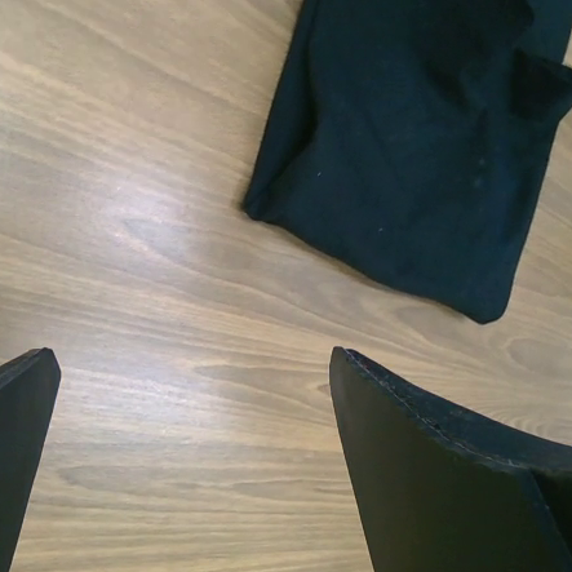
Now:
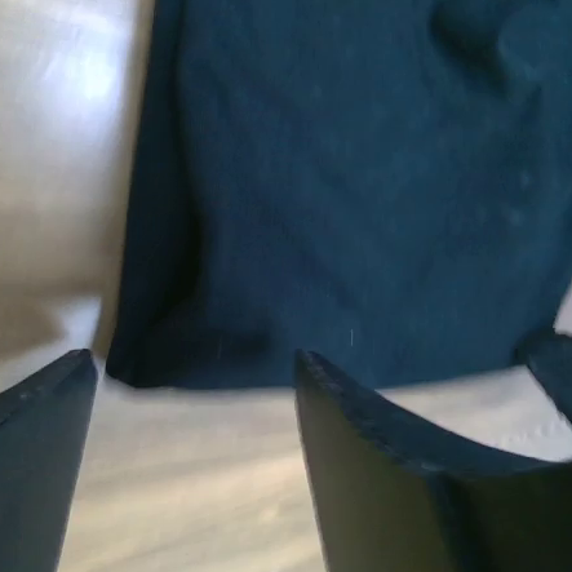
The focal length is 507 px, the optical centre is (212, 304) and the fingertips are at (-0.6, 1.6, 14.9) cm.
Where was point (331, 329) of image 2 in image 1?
[367, 220]
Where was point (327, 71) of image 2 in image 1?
[375, 76]
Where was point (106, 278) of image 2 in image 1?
[250, 150]
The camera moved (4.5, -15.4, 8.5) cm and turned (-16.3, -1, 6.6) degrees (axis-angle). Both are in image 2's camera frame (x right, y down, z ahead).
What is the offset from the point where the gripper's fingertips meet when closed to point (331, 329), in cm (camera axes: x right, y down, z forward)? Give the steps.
Match in image 1: (367, 220)
Lens distortion: small
Without the rotation = (367, 220) rotated by (16.3, 1, -6.6) degrees = (372, 39)
Shift in y = 39 - 329 = -290 px
Pixels from centre = 39 - 304 = -265 px
Depth = (focal length · move down - pixels from centre · move ahead) / shift = (507 · (-15.4) - (-265) · 8.5) / (-290) = (-7807.8 - (-2252.5)) / (-290) = -5555.3 / (-290) = 19.2 cm
Right of the camera = (x - centre x) · depth / focal length = (331 - 212) · 19.2 / 507 = 4.5 cm
Down from the camera = (y - centre y) · depth / focal length = (329 - 304) · 19.2 / 507 = 0.9 cm
Offset = (right, down, depth) - fingertips = (4.5, 0.9, 19.2) - (-0.6, 1.6, 14.9) = (5.1, -0.7, 4.3) cm
Would closing now pinch that exact spot? no
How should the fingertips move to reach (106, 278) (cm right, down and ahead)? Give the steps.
Match in image 1: (250, 150)
Lens distortion: small
Without the rotation = (250, 150) rotated by (16.3, 1, -6.6) degrees = (235, -32)
Shift in y = -32 - 278 = -310 px
Pixels from centre = -32 - 304 = -336 px
Depth = (focal length · move down - pixels from centre · move ahead) / shift = (507 · (-15.4) - (-336) · 8.5) / (-310) = (-7807.8 - (-2856)) / (-310) = -4951.8 / (-310) = 16.0 cm
Right of the camera = (x - centre x) · depth / focal length = (106 - 212) · 16.0 / 507 = -3.3 cm
Down from the camera = (y - centre y) · depth / focal length = (278 - 304) · 16.0 / 507 = -0.8 cm
Offset = (right, down, depth) - fingertips = (-3.3, -0.8, 16.0) - (-0.6, 1.6, 14.9) = (-2.7, -2.4, 1.1) cm
Would closing now pinch that exact spot? no
